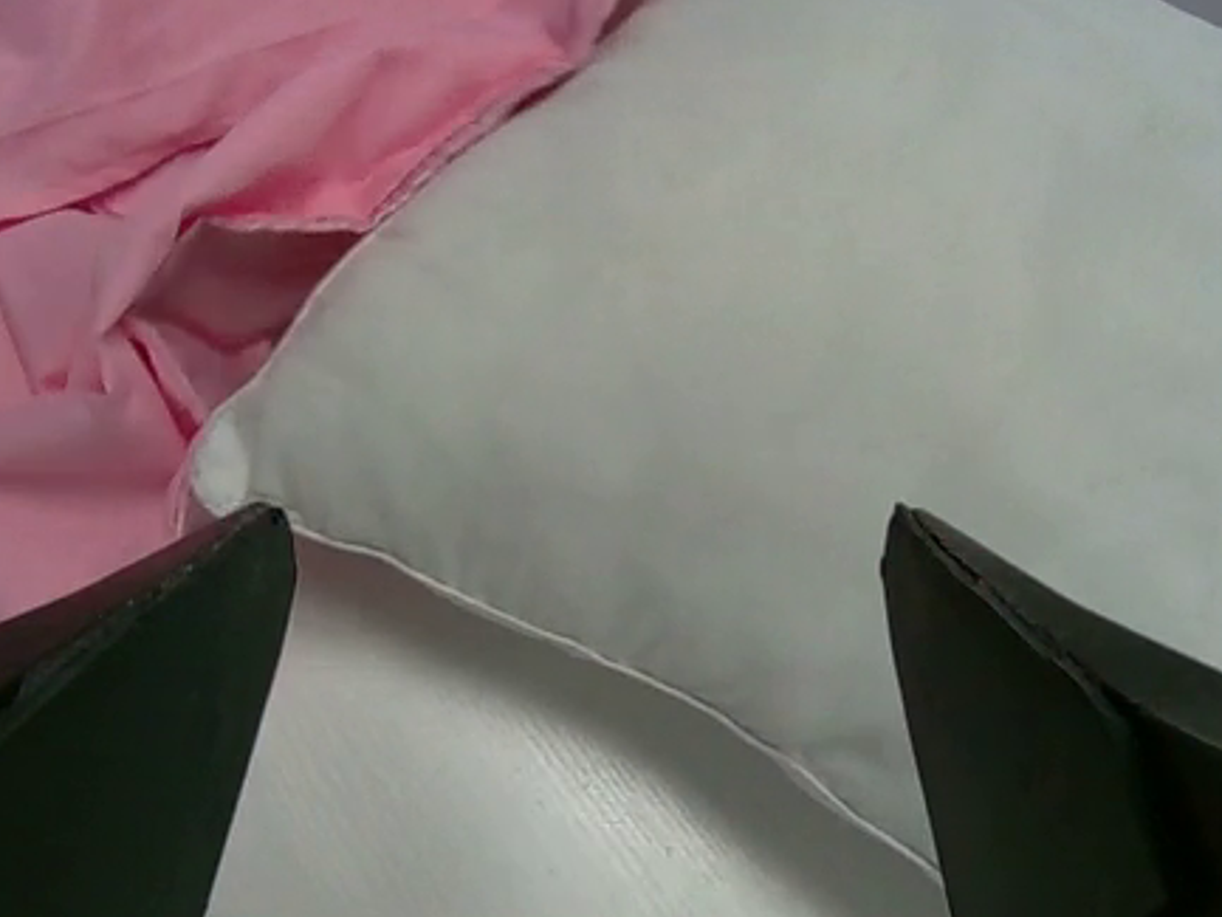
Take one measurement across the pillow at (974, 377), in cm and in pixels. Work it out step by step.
Actual size ≈ 25.3 cm
Endpoints: (784, 763), (1159, 4)
Size in pixels = √((1159 − 784)² + (763 − 4)²) = 847 px
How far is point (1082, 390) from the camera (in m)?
0.281
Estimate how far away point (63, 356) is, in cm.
36.7
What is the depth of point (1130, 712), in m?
0.082
